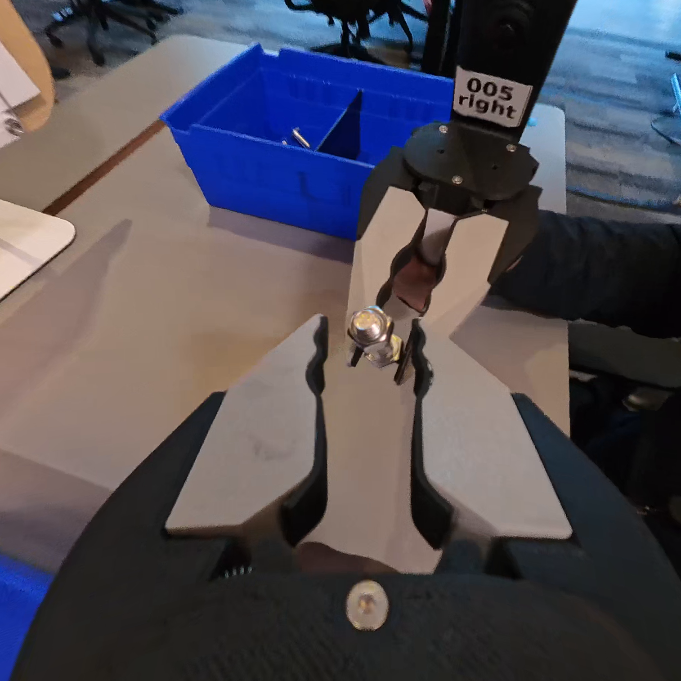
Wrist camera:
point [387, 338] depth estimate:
6 inches
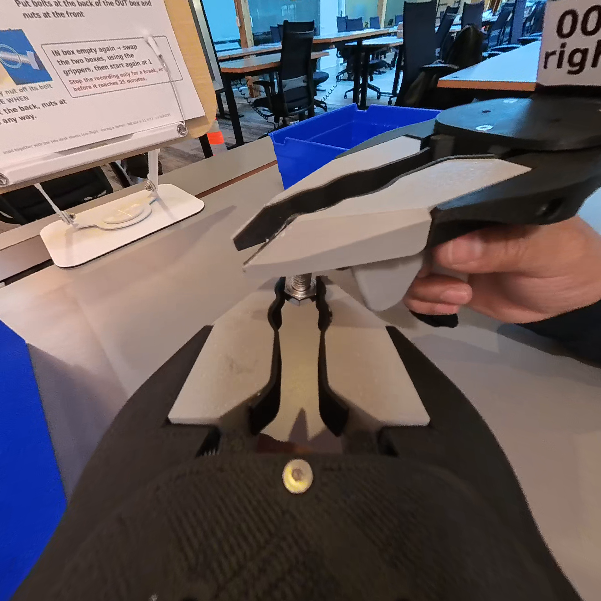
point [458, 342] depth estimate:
9 inches
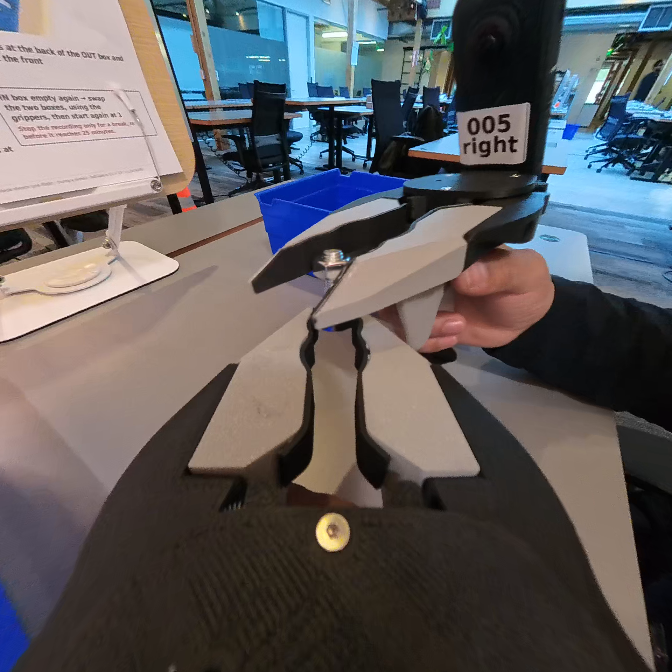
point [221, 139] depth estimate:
176 inches
